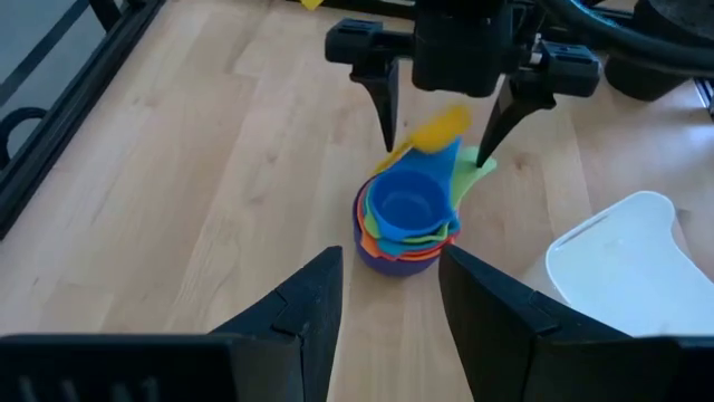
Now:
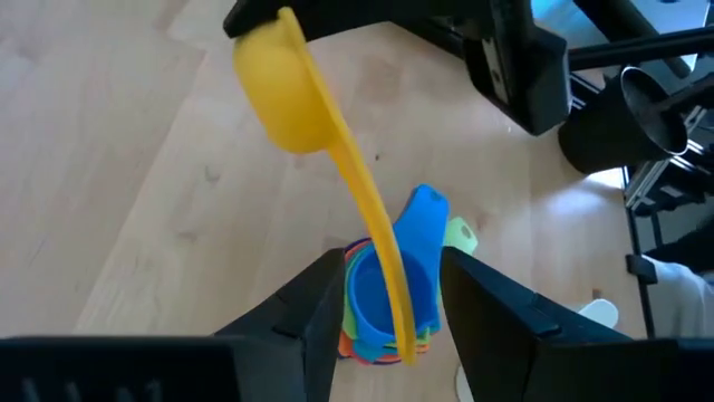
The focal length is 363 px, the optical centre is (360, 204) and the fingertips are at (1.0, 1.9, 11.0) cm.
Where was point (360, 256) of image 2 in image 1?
[375, 181]
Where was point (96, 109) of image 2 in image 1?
[190, 129]
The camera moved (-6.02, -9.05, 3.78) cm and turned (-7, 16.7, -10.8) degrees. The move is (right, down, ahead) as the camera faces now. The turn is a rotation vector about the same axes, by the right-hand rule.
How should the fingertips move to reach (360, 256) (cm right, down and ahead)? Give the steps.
Same point in image 1: (375, 181)
Lens distortion: small
Without the rotation = (375, 181) rotated by (7, -16.7, 10.8) degrees = (276, 128)
Disparity in y = 128 - 256 = -128 px
Pixels from centre = 128 - 204 = -76 px
Depth = (focal length * move down - pixels from centre * move ahead) / disparity = (363 * (-9.05) - (-76) * 3.78) / (-128) = (-3285.15 - (-287.28)) / (-128) = -2997.87 / (-128) = 23.4 cm
Right of the camera = (x - centre x) * depth / focal length = (360 - 360) * 23.4 / 363 = 0.0 cm
Down from the camera = (y - centre y) * depth / focal length = (256 - 204) * 23.4 / 363 = 3.4 cm
Offset = (right, down, depth) - fingertips = (0.0, 3.4, 23.4) - (1.0, 1.9, 11.0) = (-1.0, 1.5, 12.4) cm
Between the fingers? no
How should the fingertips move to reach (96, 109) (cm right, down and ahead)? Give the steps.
Same point in image 1: (190, 129)
Lens distortion: small
Without the rotation = (190, 129) rotated by (7, -16.7, 10.8) degrees = (52, 9)
Disparity in y = 9 - 109 = -100 px
Pixels from centre = 9 - 204 = -195 px
Depth = (focal length * move down - pixels from centre * move ahead) / disparity = (363 * (-9.05) - (-195) * 3.78) / (-100) = (-3285.15 - (-737.1)) / (-100) = -2548.05 / (-100) = 25.5 cm
Right of the camera ~ -18.8 cm
Down from the camera ~ -6.7 cm
Offset = (right, down, depth) - fingertips = (-18.8, -6.7, 25.5) - (1.0, 1.9, 11.0) = (-19.8, -8.6, 14.5) cm
Between the fingers? no
